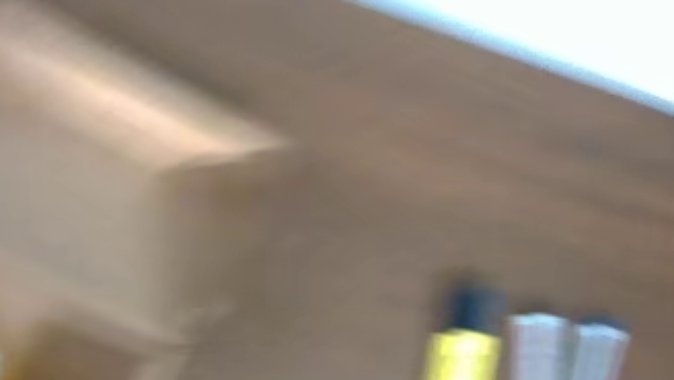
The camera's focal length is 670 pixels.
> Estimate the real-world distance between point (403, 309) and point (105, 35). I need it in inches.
about 11.4 inches
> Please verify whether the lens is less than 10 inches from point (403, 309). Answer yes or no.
no
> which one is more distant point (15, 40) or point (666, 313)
point (666, 313)
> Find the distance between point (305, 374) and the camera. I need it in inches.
about 17.3 inches
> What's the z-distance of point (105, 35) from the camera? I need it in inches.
about 18.7 inches
